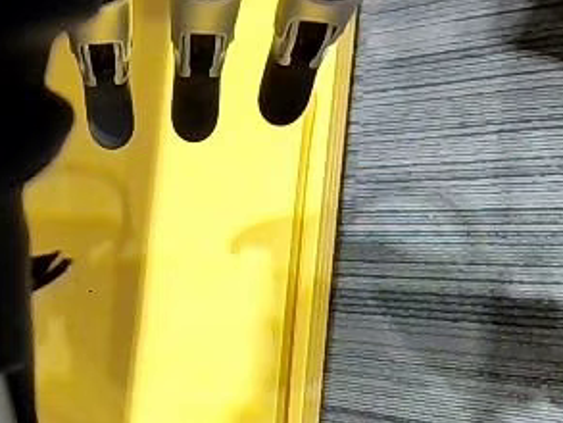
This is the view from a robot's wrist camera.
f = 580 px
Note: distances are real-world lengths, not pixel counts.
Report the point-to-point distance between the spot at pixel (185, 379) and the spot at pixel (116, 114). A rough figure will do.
336 millimeters
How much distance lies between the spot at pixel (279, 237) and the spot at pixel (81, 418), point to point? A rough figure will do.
229 millimeters
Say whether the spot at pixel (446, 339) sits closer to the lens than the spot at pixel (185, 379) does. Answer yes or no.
no
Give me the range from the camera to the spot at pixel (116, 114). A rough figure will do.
151 millimeters
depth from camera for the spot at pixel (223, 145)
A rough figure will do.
464 millimeters
